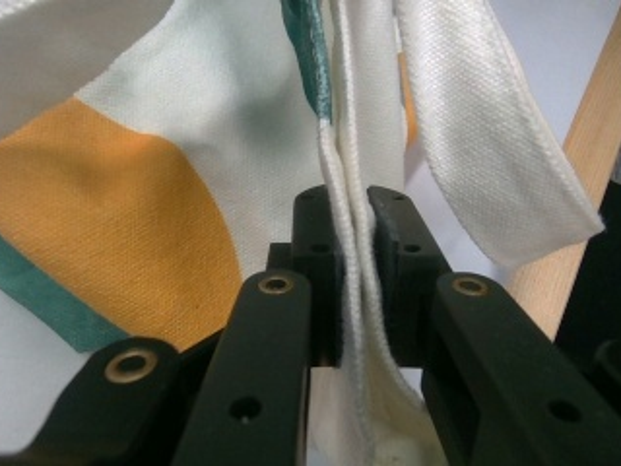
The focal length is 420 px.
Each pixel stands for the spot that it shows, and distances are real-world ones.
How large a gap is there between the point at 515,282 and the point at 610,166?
96 millimetres

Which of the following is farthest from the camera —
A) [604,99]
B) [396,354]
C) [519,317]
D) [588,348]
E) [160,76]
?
[588,348]

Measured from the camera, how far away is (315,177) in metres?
0.167

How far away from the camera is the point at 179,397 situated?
6.1cm

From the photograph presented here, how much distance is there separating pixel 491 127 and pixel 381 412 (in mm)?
66

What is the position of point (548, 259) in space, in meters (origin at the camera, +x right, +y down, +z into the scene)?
(0.100, 0.011, 0.174)

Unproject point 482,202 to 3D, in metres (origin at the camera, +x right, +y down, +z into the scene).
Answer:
(0.042, -0.007, 0.102)

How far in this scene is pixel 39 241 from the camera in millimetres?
100

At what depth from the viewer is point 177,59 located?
0.570 feet

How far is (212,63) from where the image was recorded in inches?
6.90

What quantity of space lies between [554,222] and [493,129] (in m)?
0.028

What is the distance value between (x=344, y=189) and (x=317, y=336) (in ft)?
0.105

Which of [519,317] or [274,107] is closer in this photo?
[519,317]

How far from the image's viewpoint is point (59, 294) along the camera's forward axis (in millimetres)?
136

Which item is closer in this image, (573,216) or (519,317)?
(519,317)

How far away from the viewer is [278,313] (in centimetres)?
6.8

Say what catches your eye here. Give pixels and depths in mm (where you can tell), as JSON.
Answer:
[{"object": "bag", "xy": [103, 166]}, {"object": "loose strap", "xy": [491, 146], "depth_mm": 94}]

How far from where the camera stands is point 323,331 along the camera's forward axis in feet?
0.280
